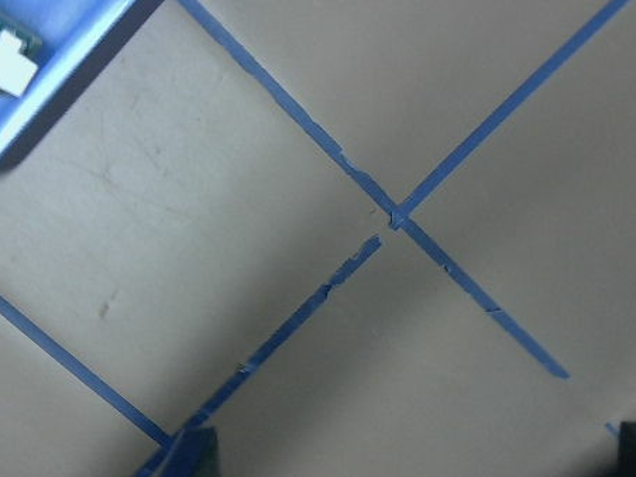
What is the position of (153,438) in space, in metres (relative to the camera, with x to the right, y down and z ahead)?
(-0.117, 0.142, 0.485)

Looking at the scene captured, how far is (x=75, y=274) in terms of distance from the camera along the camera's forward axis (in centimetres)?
47.2

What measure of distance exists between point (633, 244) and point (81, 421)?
42.5cm

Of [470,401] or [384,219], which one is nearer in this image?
[384,219]

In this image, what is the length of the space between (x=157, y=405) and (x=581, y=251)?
1.096 feet

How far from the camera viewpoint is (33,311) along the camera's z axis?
474 millimetres

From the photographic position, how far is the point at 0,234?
18.20 inches

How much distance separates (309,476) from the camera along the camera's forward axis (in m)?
0.507

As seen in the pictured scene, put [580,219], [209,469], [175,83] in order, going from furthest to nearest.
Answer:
[580,219], [175,83], [209,469]

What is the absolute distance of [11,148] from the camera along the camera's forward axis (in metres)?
0.444

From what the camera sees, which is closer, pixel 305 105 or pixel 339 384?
pixel 305 105

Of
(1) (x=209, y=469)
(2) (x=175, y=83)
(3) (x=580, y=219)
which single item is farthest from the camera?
(3) (x=580, y=219)

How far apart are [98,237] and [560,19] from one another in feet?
1.176

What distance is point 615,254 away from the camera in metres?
0.483

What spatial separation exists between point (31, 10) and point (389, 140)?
0.800 feet

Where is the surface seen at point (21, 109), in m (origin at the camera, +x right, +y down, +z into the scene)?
(-0.179, -0.078, 0.404)

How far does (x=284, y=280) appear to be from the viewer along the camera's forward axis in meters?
0.477

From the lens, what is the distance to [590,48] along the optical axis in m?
0.445

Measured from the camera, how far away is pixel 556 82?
45.2 centimetres

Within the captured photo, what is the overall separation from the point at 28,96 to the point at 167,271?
5.76 inches

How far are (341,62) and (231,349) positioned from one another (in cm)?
22.0

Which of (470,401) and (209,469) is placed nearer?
(209,469)

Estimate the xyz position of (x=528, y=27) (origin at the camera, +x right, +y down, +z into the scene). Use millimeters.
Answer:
(148, -149, 445)
